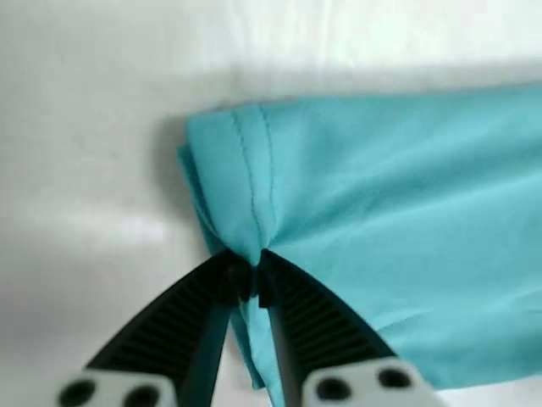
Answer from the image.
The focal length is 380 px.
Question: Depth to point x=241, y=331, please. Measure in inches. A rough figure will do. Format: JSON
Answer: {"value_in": 6}

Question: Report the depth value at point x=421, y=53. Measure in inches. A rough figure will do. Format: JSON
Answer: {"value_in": 4}

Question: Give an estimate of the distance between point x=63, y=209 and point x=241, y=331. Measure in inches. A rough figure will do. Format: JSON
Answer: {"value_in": 3}

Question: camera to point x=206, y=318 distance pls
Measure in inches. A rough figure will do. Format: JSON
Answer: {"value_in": 4}

